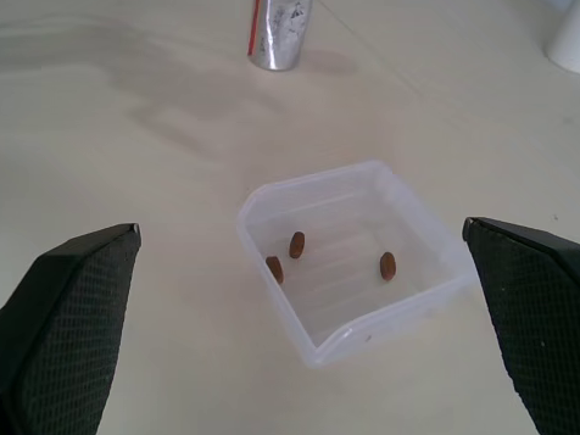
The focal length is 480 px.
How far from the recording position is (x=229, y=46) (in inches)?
19.25

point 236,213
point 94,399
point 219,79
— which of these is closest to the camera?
point 94,399

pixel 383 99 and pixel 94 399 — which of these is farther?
pixel 383 99

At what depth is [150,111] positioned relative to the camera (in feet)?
1.289

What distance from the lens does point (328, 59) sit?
1.664ft

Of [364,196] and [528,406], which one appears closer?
[528,406]

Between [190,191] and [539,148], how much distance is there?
1.090ft

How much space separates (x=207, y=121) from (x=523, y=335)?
0.346 metres

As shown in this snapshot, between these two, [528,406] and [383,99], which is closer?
[528,406]

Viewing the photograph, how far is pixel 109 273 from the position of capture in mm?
83

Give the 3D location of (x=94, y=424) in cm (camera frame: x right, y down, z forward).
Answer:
(-3.2, 3.3, 7.7)

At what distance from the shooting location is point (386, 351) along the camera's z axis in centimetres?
27.6

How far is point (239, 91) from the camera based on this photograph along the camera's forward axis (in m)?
0.435

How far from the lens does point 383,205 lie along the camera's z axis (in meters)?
0.360

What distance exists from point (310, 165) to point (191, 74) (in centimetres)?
15.5

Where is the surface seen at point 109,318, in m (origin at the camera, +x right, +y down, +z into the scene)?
(-0.032, 0.018, 0.083)

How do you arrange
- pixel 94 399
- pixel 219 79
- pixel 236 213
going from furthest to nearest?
pixel 219 79 → pixel 236 213 → pixel 94 399

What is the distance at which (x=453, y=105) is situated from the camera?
0.487m

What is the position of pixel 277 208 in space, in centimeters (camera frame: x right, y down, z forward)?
(-1.0, -0.6, 33.4)

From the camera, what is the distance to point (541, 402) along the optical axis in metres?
0.080

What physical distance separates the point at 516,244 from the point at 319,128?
341 mm

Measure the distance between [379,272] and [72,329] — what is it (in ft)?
0.873
